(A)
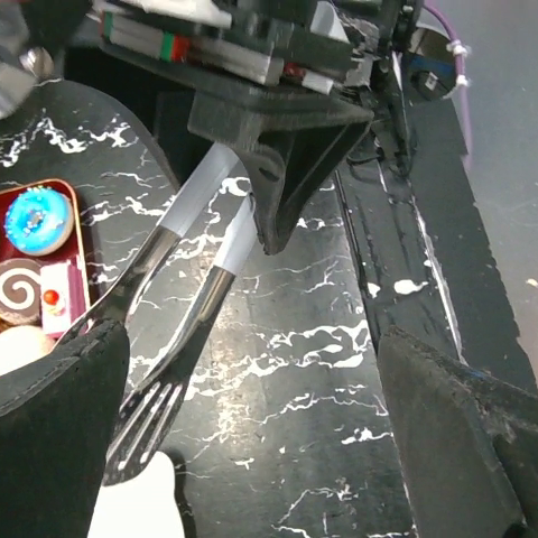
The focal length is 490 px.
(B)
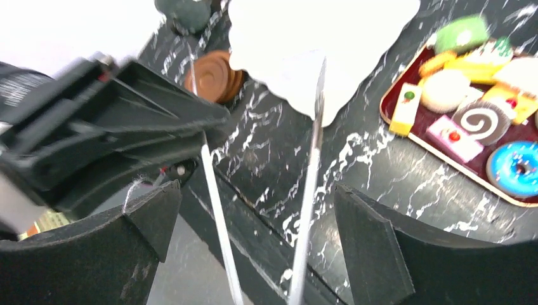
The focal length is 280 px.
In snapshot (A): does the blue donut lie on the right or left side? left
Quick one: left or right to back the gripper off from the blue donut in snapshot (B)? left
